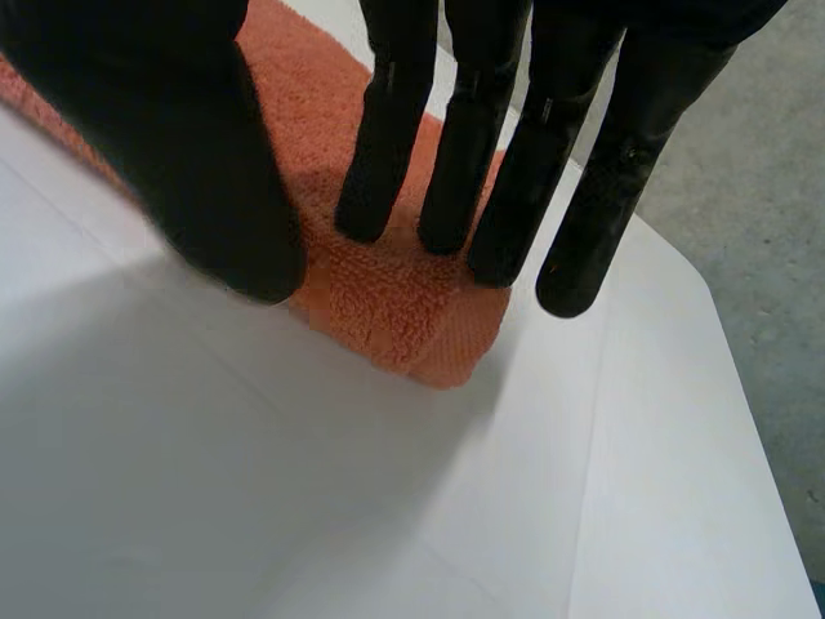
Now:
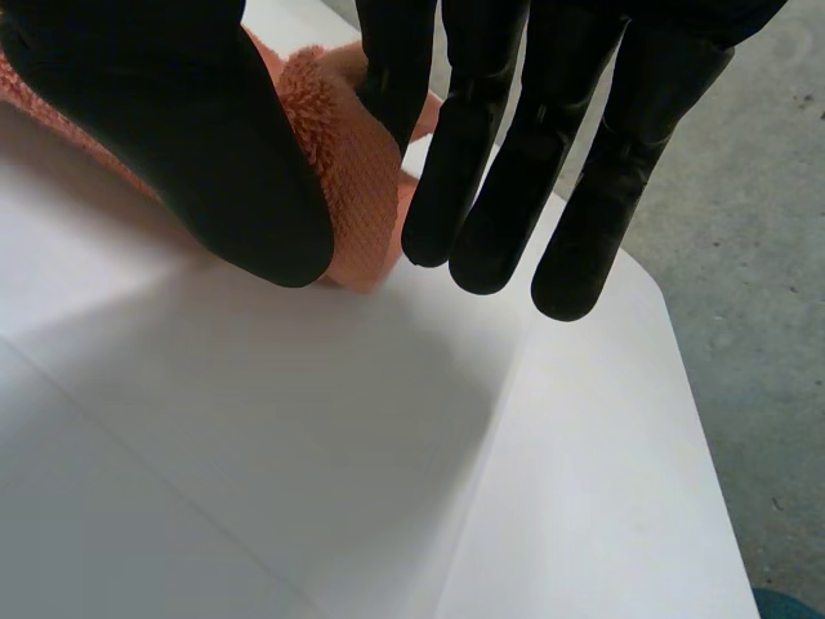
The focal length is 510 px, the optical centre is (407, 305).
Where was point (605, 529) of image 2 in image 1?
[679, 523]
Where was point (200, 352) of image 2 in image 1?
[363, 373]
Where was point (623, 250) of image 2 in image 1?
[669, 245]
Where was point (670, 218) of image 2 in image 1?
[720, 214]
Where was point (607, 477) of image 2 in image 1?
[677, 476]
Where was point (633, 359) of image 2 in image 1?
[689, 360]
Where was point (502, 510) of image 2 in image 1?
[597, 506]
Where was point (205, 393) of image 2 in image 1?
[373, 409]
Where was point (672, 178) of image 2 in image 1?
[724, 174]
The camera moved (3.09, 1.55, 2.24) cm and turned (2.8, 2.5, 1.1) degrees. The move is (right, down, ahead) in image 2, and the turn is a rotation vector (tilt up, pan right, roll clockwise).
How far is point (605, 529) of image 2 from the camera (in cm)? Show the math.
Match in image 1: (679, 523)
Lens distortion: small
With the camera's turn undone = (679, 523) rotated by (-2.8, -2.5, -1.1) degrees = (661, 543)
Parallax in x = 661 − 605 = 56 px
Pixels from centre = 661 − 407 = 254 px
Depth = (focal length × move right − pixels from centre × move ahead) / parallax = (510 × 3.09 − 254 × 2.24) / 56 = (1575.9 − 568.96) / 56 = 1006.94 / 56 = 18.0 cm
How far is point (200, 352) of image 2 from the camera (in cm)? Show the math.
Match in image 1: (363, 373)
Lens distortion: small
With the camera's turn undone = (363, 373) rotated by (-2.8, -2.5, -1.1) degrees = (342, 400)
Parallax in x = 342 − 200 = 142 px
Pixels from centre = 342 − 407 = -65 px
Depth = (focal length × move right − pixels from centre × move ahead) / parallax = (510 × 3.09 − (-65) × 2.24) / 142 = (1575.9 − (-145.6)) / 142 = 1721.5 / 142 = 12.1 cm
